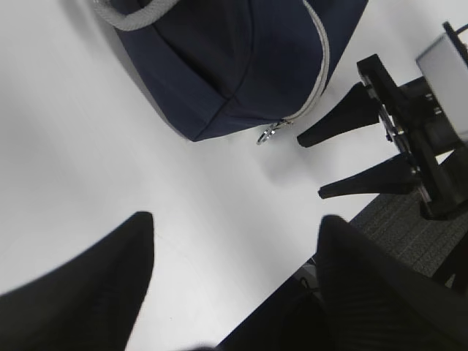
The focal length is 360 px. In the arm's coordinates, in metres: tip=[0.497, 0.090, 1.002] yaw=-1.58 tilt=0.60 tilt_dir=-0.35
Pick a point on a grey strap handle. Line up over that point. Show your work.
Grey strap handle: at (134, 21)
Going straight down, the gripper lands at: (181, 242)
Offset right in the picture ≈ -0.047 m
Offset up in the picture ≈ 0.141 m
Picture right, in the arm's axes = (cos(yaw), sin(yaw)) = (cos(-1.58), sin(-1.58)) = (-0.009, -1.000)
Picture up, in the arm's axes = (-sin(yaw), cos(yaw)) = (1.000, -0.009)
Move = offset right · picture right + offset up · picture up = -0.047 · (-0.009, -1.000) + 0.141 · (1.000, -0.009) = (0.141, 0.046) m
Goal = tip + move = (0.497, 0.090) + (0.141, 0.046) = (0.638, 0.136) m
Distance to move = √(0.141² + 0.046²) = 0.148 m
Lined up before the move (within 0.02 m)? 0.148 ≥ 0.02, so no
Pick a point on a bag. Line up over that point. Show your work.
Bag: at (227, 66)
Going straight down, the gripper lands at: (181, 242)
Offset right in the picture ≈ 0.010 m
Offset up in the picture ≈ 0.108 m
Picture right, in the arm's axes = (cos(yaw), sin(yaw)) = (cos(-1.58), sin(-1.58)) = (-0.009, -1.000)
Picture up, in the arm's axes = (-sin(yaw), cos(yaw)) = (1.000, -0.009)
Move = offset right · picture right + offset up · picture up = 0.010 · (-0.009, -1.000) + 0.108 · (1.000, -0.009) = (0.108, -0.011) m
Goal = tip + move = (0.497, 0.090) + (0.108, -0.011) = (0.605, 0.079) m
Distance to move = √(0.108² + (-0.011)²) = 0.109 m
Lined up before the move (within 0.02 m)? 0.109 ≥ 0.02, so no
